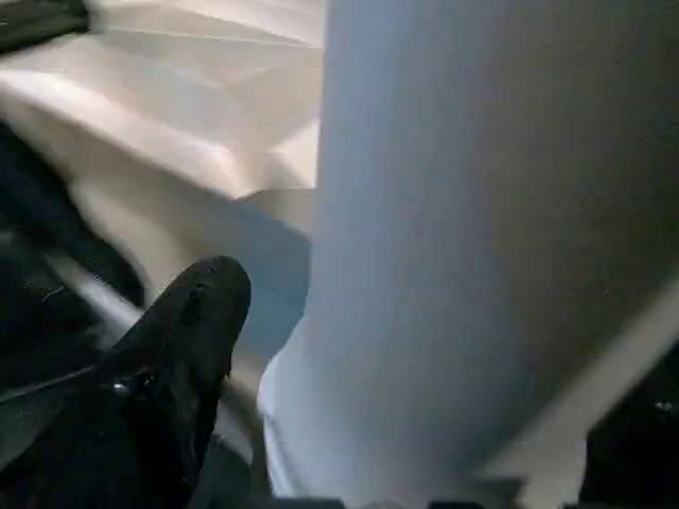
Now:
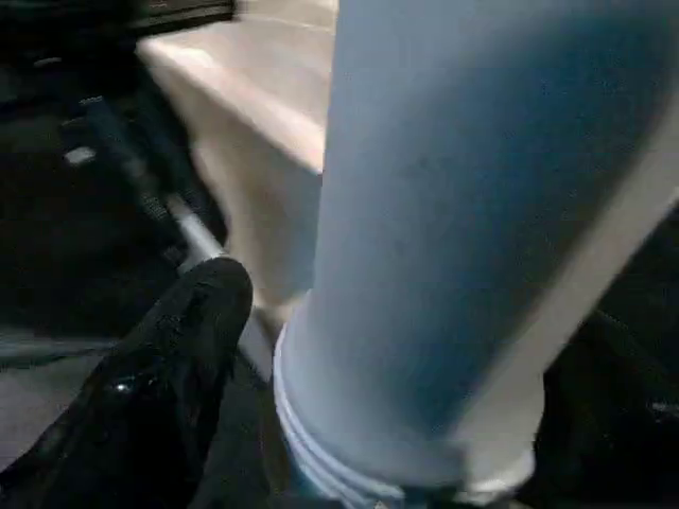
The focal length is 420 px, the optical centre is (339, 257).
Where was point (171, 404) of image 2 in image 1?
on the gripper
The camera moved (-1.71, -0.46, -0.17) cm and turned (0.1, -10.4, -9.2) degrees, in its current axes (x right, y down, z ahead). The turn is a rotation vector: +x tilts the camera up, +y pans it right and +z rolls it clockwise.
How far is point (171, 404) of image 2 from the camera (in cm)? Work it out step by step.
Same point in image 1: it moves with the camera, so can't triangulate
Depth: about 6.0 cm
